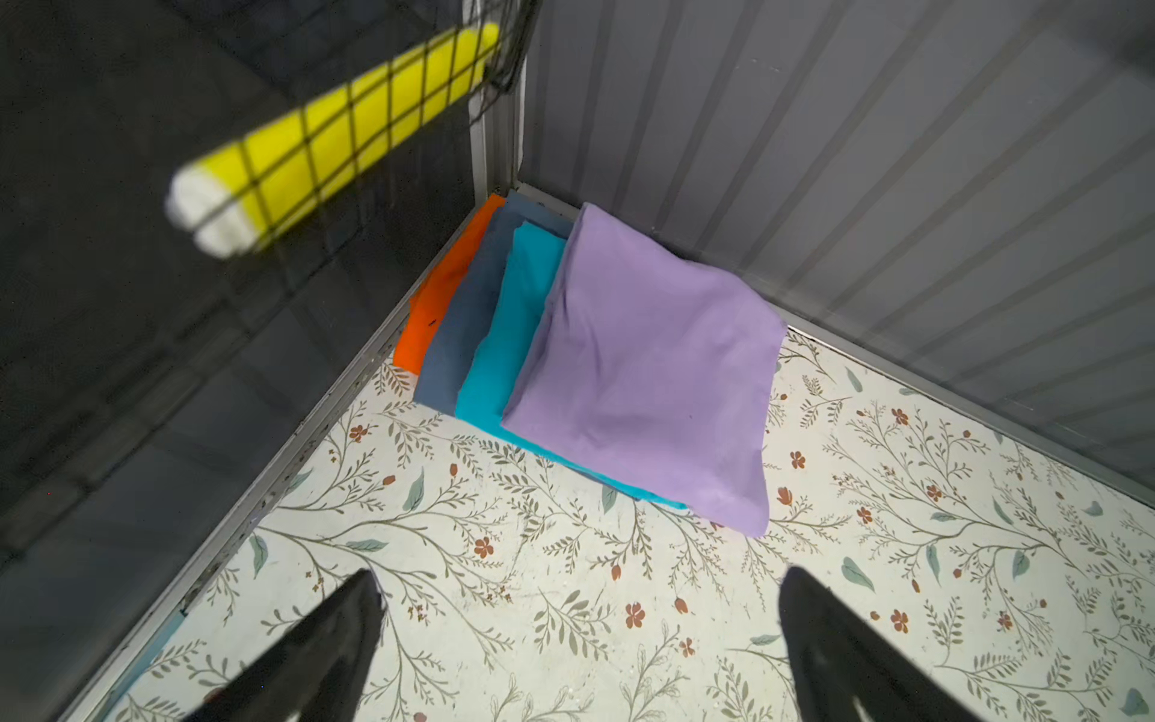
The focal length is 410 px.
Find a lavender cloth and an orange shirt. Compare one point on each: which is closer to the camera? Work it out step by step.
Lavender cloth: at (647, 372), depth ≈ 32.3 cm
Orange shirt: at (431, 299), depth ≈ 36.7 cm
Depths: 32.3 < 36.7
Closer: lavender cloth
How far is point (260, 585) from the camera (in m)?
0.285
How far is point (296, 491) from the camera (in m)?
0.313
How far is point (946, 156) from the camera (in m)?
0.331
